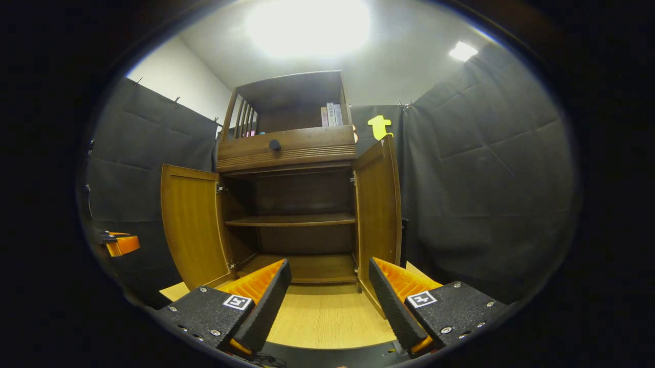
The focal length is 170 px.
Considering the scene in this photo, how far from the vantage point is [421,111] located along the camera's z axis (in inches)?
38.66

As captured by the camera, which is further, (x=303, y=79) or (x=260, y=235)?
(x=260, y=235)

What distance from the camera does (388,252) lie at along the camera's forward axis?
306 millimetres

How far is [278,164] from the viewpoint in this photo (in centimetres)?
52.3

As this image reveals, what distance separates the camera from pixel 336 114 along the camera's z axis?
0.81 m

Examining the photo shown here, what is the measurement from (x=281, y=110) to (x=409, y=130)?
3.270 ft

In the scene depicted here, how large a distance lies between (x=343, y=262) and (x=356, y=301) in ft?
0.82

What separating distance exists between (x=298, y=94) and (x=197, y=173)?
68.3 centimetres

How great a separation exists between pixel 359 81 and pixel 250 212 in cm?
169.1

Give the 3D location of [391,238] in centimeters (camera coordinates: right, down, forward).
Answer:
(12.4, 11.4, 29.3)

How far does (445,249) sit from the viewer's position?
0.68 meters

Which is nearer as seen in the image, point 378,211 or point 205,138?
point 378,211

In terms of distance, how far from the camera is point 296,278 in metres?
0.56

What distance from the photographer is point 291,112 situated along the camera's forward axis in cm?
87.0

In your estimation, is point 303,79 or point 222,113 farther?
point 222,113

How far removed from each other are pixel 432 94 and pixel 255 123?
1223 mm

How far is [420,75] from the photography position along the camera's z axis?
41.93 inches

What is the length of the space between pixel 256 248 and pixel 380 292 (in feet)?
2.80

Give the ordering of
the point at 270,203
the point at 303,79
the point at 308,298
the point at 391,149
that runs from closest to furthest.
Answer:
the point at 391,149 → the point at 308,298 → the point at 303,79 → the point at 270,203

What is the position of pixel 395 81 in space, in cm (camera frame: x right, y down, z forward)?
(71.6, -130.3, 130.6)

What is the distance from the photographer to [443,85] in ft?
2.22

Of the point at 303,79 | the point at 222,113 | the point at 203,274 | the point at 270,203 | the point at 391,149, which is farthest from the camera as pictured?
the point at 222,113

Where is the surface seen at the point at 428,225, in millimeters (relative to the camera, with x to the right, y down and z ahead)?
(625, 265, 870)
